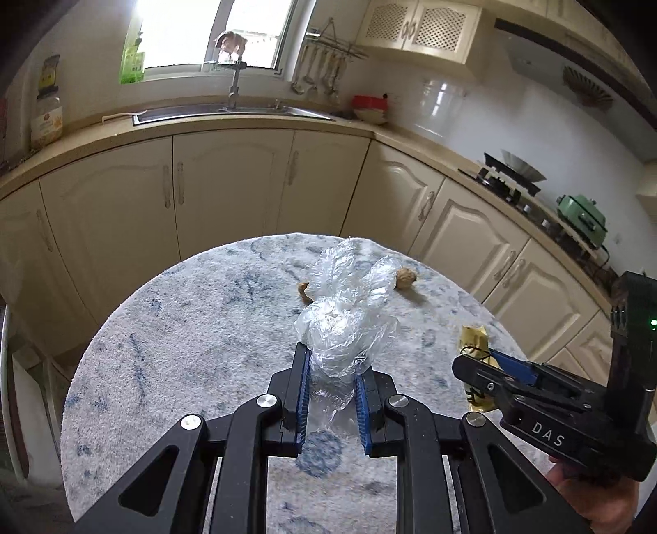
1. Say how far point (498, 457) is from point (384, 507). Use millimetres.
It's about 140 mm.
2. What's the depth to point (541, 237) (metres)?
Around 0.627 m.
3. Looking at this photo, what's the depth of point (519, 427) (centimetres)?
I'd estimate 9.8 cm.
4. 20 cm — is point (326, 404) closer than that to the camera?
Yes
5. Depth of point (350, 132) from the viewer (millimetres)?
Close to 860 mm.
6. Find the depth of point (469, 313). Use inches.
I'd say 13.1 in.
